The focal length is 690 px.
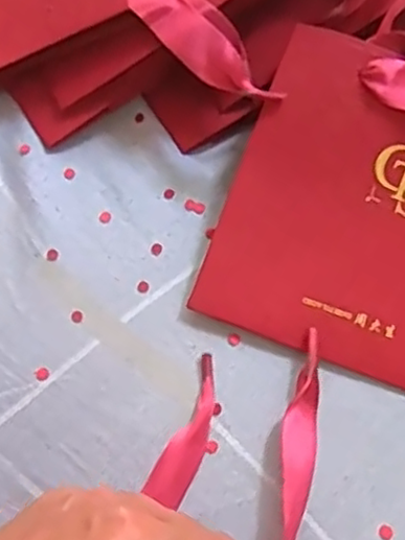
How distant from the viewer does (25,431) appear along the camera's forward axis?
0.28 meters

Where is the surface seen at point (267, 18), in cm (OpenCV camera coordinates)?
(3.1, -12.5, 35.2)

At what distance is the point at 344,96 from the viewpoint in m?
0.32

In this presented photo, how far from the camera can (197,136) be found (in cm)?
34.8

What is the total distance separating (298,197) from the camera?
31.8 centimetres

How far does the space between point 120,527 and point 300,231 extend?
0.553 ft

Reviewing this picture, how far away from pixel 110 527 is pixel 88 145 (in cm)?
20.5

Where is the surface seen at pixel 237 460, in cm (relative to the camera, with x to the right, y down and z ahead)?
(1.4, 8.0, 28.9)

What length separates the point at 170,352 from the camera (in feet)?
1.00

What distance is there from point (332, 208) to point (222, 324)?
0.07 meters

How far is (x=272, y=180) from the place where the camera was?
31.8 cm

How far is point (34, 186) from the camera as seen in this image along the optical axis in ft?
1.07

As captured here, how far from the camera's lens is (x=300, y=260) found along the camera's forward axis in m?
0.31

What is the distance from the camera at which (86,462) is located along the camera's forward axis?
0.28 m

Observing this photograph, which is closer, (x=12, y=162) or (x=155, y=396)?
(x=155, y=396)

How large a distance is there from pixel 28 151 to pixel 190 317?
0.12 m

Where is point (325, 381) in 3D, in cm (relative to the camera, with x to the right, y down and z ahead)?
(5.3, 4.9, 30.3)

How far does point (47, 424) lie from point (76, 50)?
0.18 meters

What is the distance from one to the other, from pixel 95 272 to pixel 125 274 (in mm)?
14
